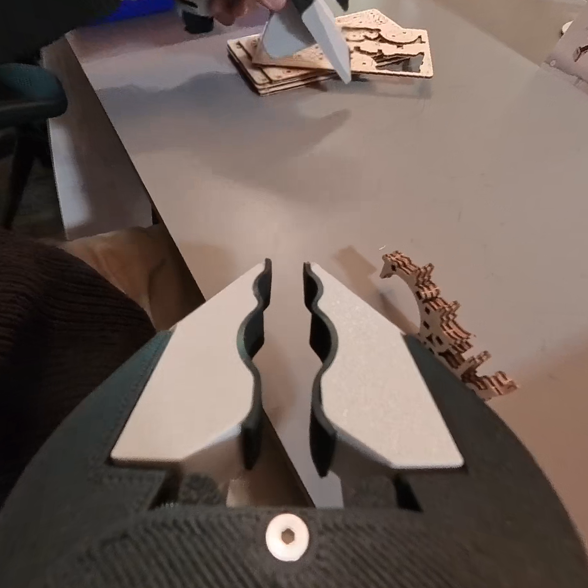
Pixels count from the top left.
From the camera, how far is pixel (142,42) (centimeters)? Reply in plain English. From the viewpoint of this photo, pixel (142,42) is 37.7 centimeters away.
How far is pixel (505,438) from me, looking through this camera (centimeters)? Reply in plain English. The z-distance from the camera to pixel (505,438) is 6.8 centimeters.
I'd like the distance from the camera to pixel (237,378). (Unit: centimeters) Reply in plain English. Along the camera's viewing axis, pixel (237,378) is 8.0 centimeters out.
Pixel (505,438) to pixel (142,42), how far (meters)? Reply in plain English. The distance from pixel (505,438) to pixel (142,42) is 0.476 meters.
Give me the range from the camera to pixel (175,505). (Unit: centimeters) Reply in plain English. From the viewpoint of this photo, pixel (175,505) is 6.1 centimeters away.
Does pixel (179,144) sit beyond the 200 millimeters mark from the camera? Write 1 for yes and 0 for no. 1
